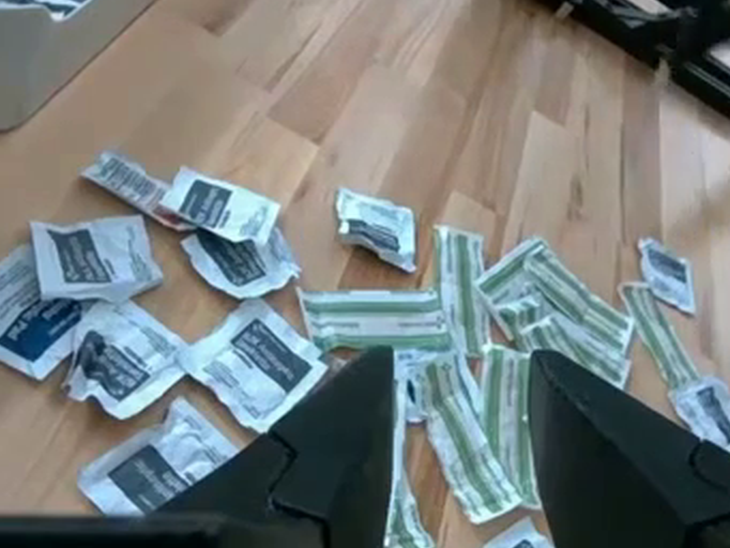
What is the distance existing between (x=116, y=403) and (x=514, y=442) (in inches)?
7.73

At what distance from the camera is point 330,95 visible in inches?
18.23

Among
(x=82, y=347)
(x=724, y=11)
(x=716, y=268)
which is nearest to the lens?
(x=82, y=347)

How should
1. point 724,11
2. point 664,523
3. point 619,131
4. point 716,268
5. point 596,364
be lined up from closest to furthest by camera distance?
1. point 664,523
2. point 724,11
3. point 596,364
4. point 716,268
5. point 619,131

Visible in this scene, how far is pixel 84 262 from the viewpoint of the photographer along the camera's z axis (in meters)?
0.315

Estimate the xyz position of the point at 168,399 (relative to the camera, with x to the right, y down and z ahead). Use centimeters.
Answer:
(-8.2, 5.3, 29.7)

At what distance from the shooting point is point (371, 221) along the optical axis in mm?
405

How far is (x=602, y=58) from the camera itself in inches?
26.52

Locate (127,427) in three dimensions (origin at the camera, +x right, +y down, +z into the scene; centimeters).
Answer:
(-9.5, 6.2, 28.5)

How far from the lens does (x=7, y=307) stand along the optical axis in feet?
0.958

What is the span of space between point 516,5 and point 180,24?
0.360 metres

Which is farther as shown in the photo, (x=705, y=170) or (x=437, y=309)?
(x=705, y=170)

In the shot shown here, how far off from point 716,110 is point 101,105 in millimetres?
628

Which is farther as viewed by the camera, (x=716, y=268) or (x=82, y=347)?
(x=716, y=268)

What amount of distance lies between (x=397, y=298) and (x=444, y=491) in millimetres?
106

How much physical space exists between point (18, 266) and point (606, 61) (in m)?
0.577

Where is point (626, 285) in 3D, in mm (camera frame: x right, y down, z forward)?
(183, 8, 475)

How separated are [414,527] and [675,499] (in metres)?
0.261

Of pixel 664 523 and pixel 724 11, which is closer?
pixel 664 523

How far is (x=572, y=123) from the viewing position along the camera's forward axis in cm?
57.7

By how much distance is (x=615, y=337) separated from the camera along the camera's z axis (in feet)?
1.441

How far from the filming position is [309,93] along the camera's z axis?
0.455 meters

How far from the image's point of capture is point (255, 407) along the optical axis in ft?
1.021
